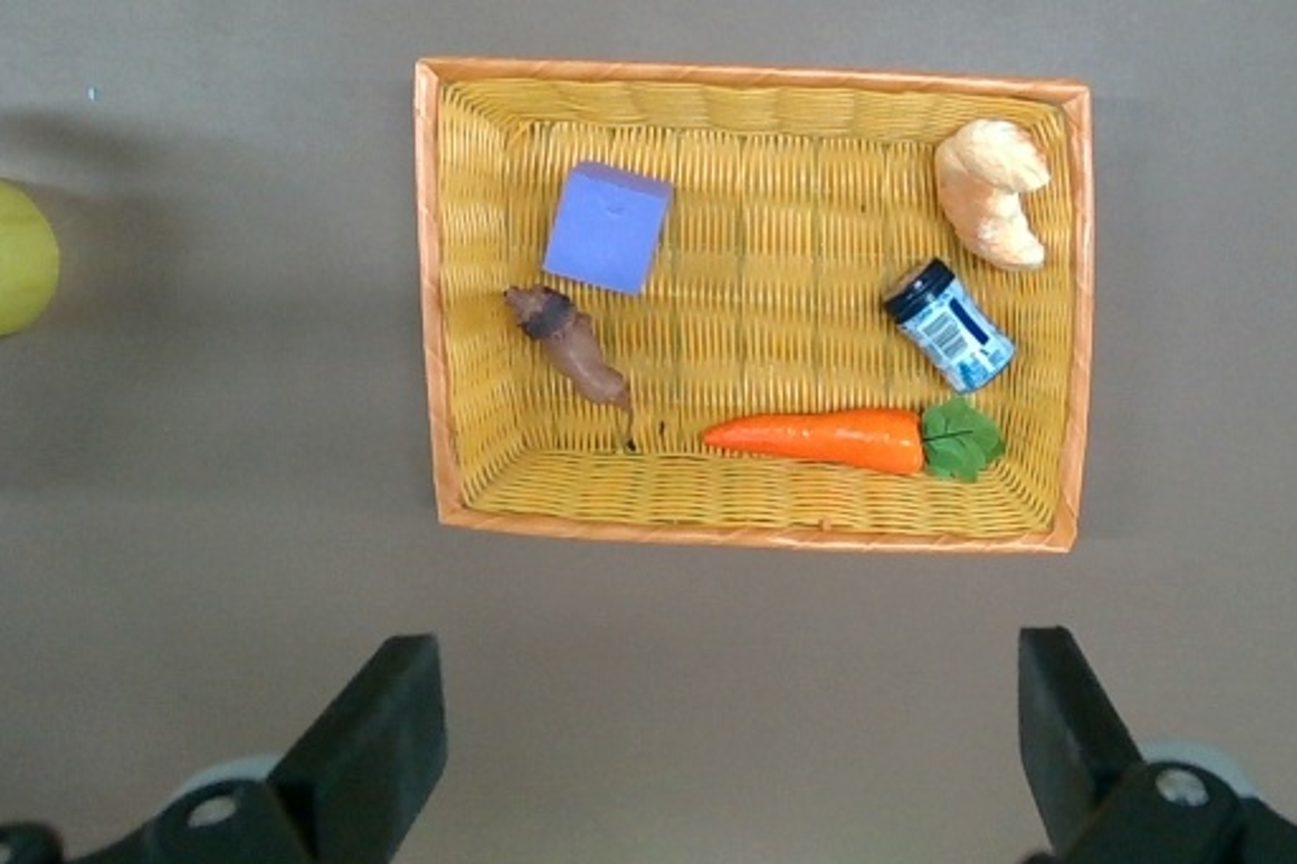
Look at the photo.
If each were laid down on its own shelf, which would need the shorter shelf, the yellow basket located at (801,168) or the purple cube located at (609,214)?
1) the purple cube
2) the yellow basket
1) the purple cube

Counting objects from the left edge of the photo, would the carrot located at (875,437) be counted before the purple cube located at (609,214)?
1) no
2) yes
1) no

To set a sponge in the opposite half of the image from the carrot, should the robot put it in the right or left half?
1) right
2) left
2) left

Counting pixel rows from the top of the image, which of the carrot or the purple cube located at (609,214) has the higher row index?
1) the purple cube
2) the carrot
2) the carrot

